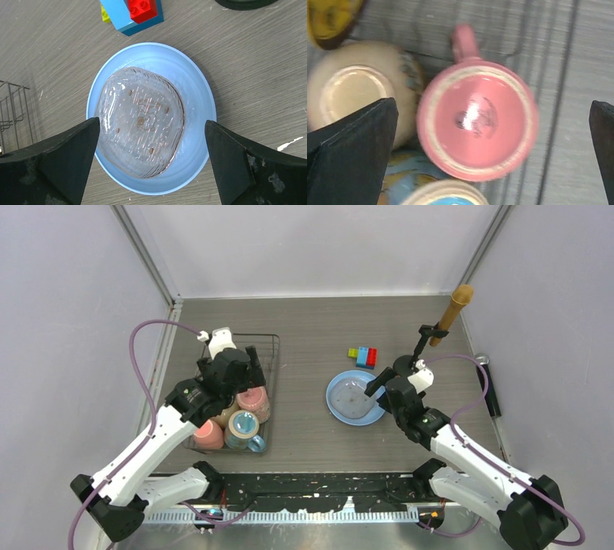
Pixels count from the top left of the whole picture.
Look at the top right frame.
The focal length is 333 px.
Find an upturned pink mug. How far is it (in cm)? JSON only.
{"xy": [478, 122], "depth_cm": 23.6}
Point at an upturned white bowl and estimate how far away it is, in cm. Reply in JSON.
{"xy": [358, 92], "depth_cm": 27.1}
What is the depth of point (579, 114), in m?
0.39
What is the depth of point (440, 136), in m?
0.23
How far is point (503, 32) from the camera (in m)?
0.38
